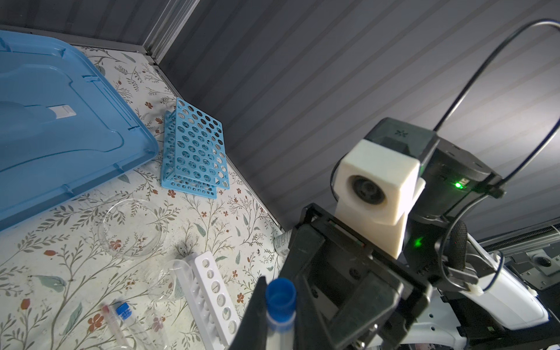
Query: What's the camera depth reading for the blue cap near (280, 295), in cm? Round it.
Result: 8cm
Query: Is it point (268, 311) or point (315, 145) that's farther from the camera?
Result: point (315, 145)
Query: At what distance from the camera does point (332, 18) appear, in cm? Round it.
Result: 46cm
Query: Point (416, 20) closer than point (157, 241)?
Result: nope
